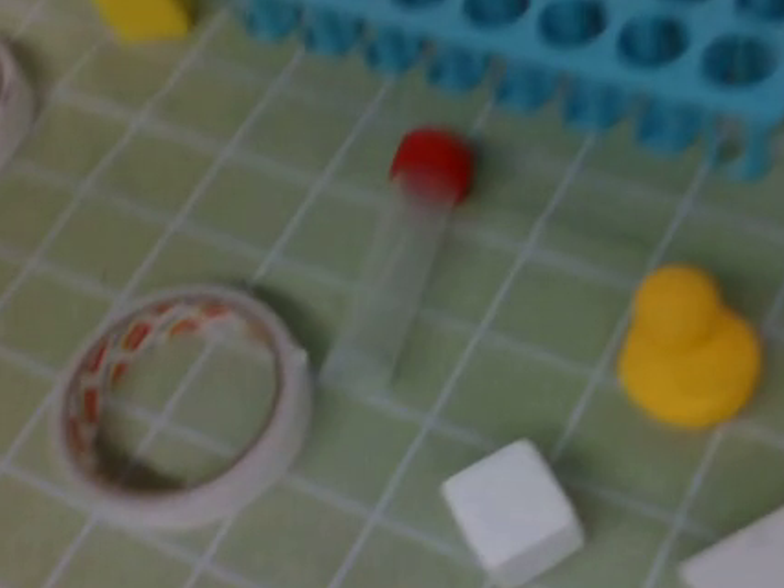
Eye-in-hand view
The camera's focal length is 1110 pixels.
How far away does the yellow duck located at (689, 368) sit from the point where this was shot? Report lengths in mm. Just the number.
363
Find the true width of the yellow duck located at (689, 368). Report lengths in mm. Just the number.
45
How wide is the white cube located at (513, 511) where the fingers would close on it? Report lengths in mm. Just the number.
34
